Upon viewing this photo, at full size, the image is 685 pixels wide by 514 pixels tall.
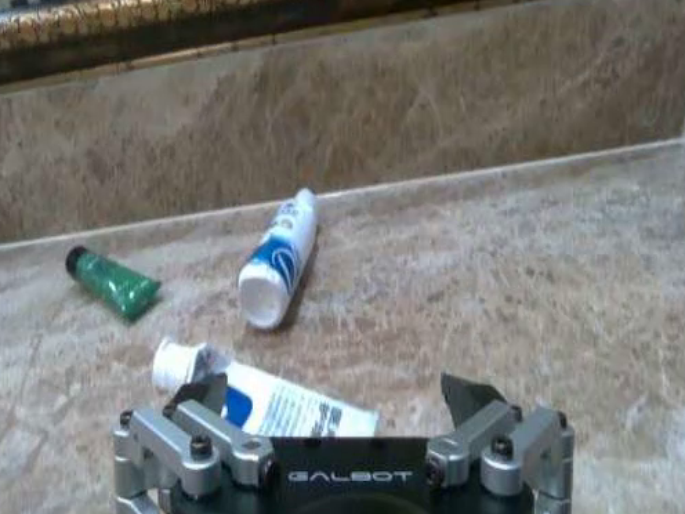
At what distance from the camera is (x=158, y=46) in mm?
426

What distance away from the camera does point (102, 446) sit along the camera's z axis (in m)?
0.262

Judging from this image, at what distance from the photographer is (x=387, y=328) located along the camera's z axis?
12.59 inches

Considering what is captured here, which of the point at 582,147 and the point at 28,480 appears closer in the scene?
the point at 28,480

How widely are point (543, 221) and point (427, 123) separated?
13.3 centimetres

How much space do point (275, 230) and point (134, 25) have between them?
221mm

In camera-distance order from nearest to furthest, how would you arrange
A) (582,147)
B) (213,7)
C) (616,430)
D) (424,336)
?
(616,430), (424,336), (213,7), (582,147)

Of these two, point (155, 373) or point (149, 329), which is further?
point (149, 329)

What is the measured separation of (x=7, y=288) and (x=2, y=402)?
15.5 centimetres

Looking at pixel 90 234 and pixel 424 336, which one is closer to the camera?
pixel 424 336

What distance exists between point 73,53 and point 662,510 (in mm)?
519

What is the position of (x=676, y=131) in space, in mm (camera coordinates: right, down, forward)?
(355, -101, 500)

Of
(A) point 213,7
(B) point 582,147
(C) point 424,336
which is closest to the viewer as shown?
(C) point 424,336

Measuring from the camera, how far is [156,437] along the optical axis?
13.8cm

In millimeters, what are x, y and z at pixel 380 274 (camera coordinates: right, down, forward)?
(30, 10, 368)

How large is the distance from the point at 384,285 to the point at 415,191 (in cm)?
13.7

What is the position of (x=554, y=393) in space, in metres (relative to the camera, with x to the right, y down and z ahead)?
(0.121, 0.058, 0.267)

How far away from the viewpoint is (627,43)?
0.460m

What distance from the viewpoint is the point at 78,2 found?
414 millimetres

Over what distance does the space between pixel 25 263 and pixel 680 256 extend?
597 millimetres

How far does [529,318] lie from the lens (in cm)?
31.6

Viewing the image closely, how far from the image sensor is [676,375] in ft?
0.896

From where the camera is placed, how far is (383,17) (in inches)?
17.11
